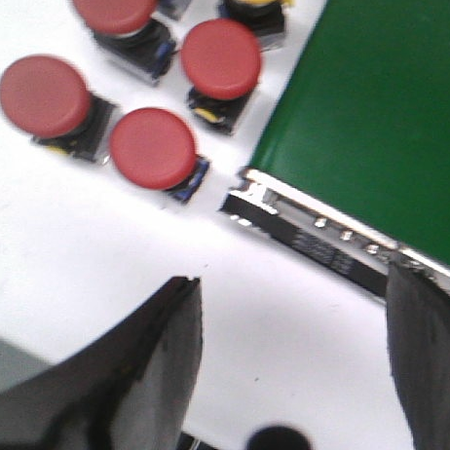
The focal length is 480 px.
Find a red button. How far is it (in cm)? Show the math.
Position in the image: (221, 59)
Opposite edges: (221, 18), (221, 98)
Size in pixels = 98 - 18 = 80 px
True size ≈ 3.8 cm
Distance = focal length · true size / size in pixels = 480 · 3.8 / 80 = 22.8 cm
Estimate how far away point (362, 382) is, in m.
0.285
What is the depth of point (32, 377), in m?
0.071
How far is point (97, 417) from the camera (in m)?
0.062
